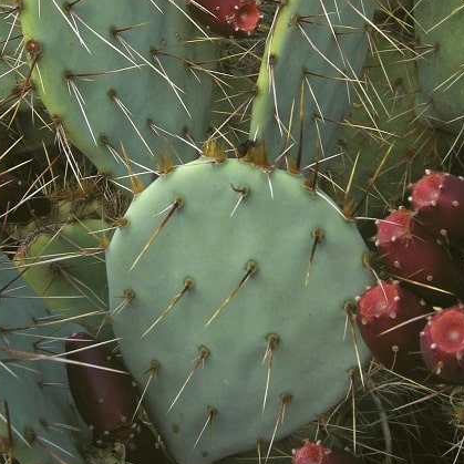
Prompt: What's the distance from my viewpoint to the reddish-brown fruit located at 101,389?
[1] 79.8 cm [2] 128.3 cm
Response: 1

Prompt: How much distance separates the camera from the prickly pear cactus located at 119,7?
[1] 89.8 cm [2] 53.4 cm
Response: 1

Prompt: Could you check if the surface at 323,284 is closer to the camera than 200 cm?
[1] Yes [2] No
Response: 1

Prompt: what depth is the surface at 453,339 at
[1] 36.6 cm [2] 130.4 cm [3] 19.4 cm [4] 69.1 cm
Response: 4

Prompt: What is the Euclidean distance between the prickly pear cactus located at 119,7 and the reddish-brown fruit located at 101,389?
[1] 11.9 cm [2] 22.5 cm [3] 80.4 cm [4] 42.5 cm
Response: 2

Prompt: Looking at this photo, what's the depth of the surface at 124,234?
[1] 117.9 cm [2] 78.8 cm
Response: 2

